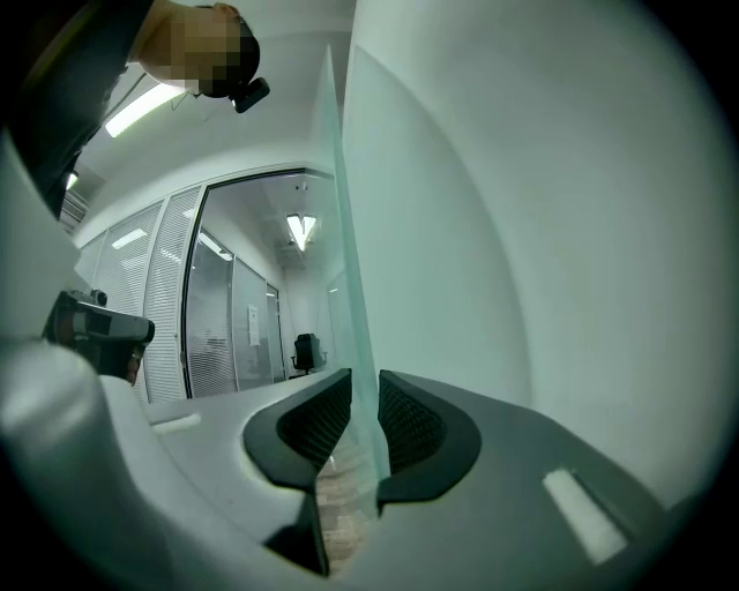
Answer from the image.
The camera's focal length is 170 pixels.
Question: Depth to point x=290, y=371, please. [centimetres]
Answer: 353.5 centimetres.

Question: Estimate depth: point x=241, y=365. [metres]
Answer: 1.822 metres.

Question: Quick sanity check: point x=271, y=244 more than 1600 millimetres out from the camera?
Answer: Yes.

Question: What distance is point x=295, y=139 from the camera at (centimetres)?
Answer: 117.5 centimetres.

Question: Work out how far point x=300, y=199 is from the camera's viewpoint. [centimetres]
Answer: 296.6 centimetres.

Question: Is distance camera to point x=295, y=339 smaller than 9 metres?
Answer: Yes.

